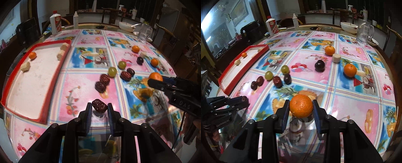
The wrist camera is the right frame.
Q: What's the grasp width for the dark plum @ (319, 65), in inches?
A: 1.1 inches.
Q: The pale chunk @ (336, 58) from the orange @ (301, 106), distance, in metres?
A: 0.173 metres.
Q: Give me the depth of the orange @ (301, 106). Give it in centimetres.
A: 9.9 centimetres.
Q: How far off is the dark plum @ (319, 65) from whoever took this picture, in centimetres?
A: 18.7 centimetres.
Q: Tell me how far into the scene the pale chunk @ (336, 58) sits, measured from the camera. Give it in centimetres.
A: 19.7 centimetres.
